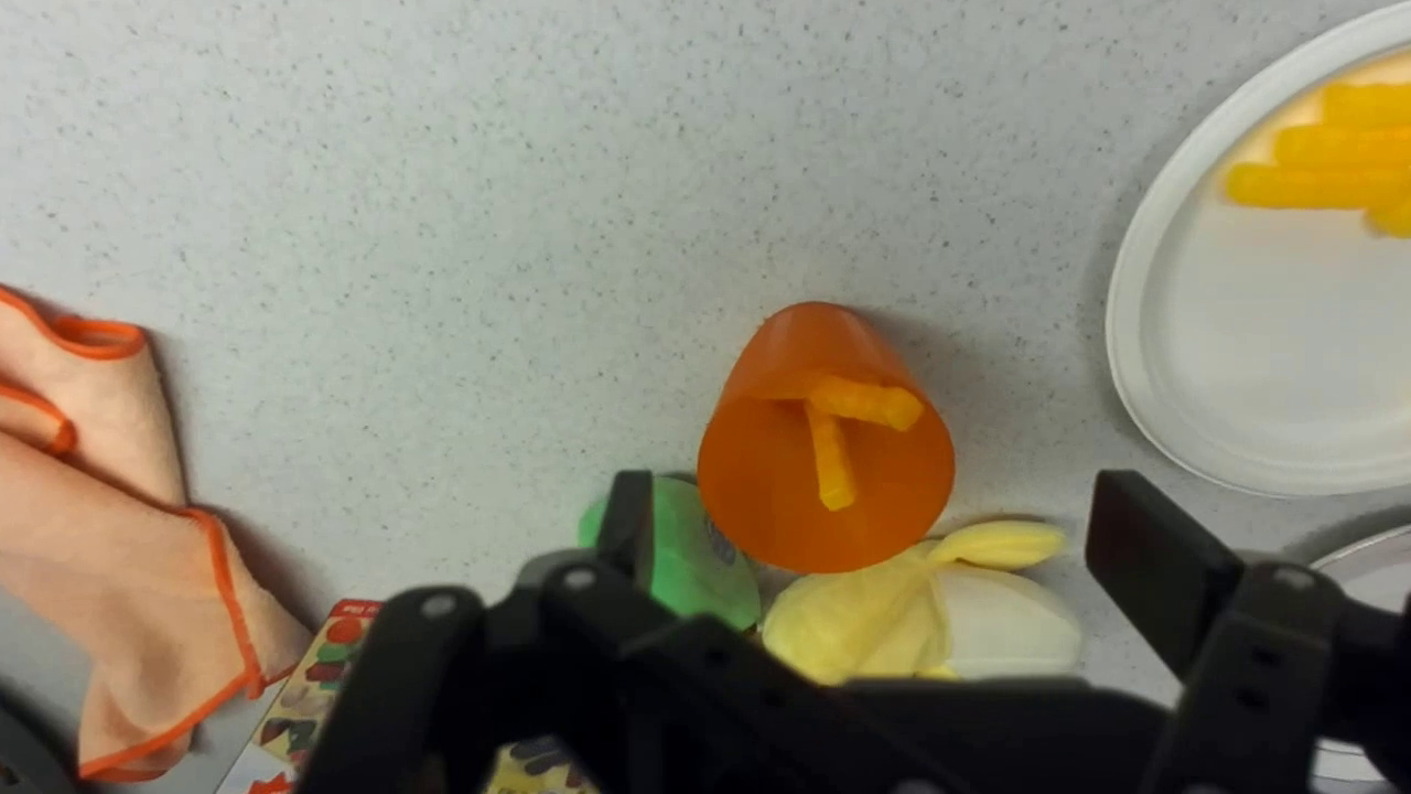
To get the green toy located at (702, 577) to the orange cup located at (816, 343), which way does it have to go in the frame: down or up? Answer: up
The yellow soft toy located at (933, 615) remains still. In the picture, must the plate located at (1261, 293) travel down or up to get to it? Answer: down
In the frame, is the green toy located at (702, 577) to the right or to the left of the plate located at (1261, 293)? Answer: left
Taking the green toy located at (702, 577) as the fixed target, in which direction, right or left, must the yellow soft toy located at (933, 615) travel within the frame? Answer: left
For a robot that picked up the orange cup located at (816, 343), which way would it carry it to reach the plate located at (1261, 293), left or right in the frame? Answer: right
